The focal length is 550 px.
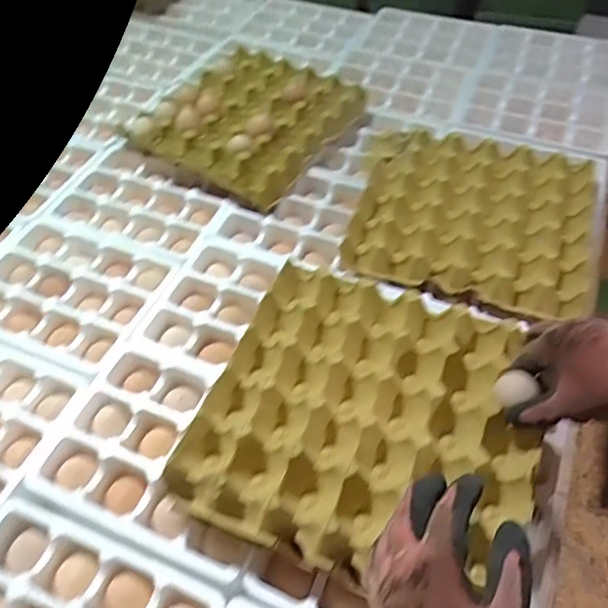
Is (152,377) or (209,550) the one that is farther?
(152,377)

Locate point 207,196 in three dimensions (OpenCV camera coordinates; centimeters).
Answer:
(-14.3, -16.0, 81.9)

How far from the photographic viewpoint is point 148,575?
50.2cm

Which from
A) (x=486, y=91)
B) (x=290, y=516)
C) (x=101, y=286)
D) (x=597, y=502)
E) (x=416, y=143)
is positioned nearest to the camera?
(x=290, y=516)

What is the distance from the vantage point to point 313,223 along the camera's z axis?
2.680 feet

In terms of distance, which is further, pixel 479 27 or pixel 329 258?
pixel 479 27

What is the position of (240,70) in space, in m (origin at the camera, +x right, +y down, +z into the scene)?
(-0.112, -0.412, 0.967)

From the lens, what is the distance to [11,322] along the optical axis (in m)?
0.706

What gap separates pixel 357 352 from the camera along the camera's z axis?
0.556m

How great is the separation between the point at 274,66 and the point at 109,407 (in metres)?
0.657

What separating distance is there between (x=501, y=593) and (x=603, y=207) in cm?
77.7

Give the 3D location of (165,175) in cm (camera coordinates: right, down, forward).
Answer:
(-22.8, -21.0, 90.2)

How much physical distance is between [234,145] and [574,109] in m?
0.612

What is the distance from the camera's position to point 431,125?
0.957m

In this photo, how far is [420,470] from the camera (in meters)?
0.453

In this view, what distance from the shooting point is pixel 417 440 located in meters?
0.483

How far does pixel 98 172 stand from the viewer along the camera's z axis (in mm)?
879

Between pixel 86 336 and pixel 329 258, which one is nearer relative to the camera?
pixel 86 336

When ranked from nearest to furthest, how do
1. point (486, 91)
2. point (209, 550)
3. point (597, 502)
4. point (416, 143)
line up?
point (209, 550)
point (416, 143)
point (486, 91)
point (597, 502)

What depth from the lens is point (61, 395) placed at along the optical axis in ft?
2.129

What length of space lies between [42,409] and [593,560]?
1288 millimetres

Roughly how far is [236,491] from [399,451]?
0.478 ft

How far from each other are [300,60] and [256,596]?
992mm
